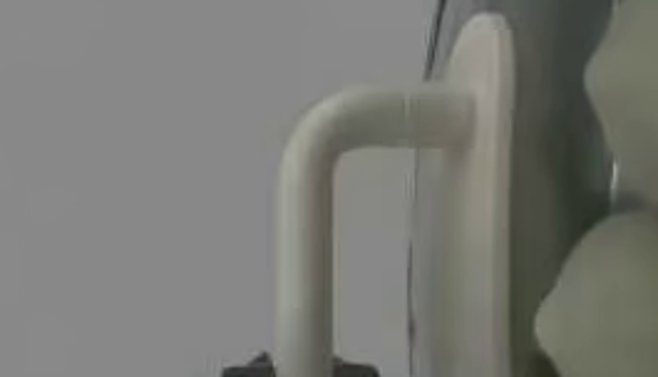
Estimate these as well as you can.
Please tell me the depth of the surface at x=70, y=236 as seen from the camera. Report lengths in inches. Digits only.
18.1
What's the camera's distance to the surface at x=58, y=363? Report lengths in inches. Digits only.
17.9
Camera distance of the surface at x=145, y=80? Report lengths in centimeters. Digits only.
46.8
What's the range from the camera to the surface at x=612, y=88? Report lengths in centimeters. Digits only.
22.1
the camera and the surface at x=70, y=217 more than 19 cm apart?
yes
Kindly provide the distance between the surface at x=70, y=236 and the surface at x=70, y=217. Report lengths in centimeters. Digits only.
1.1
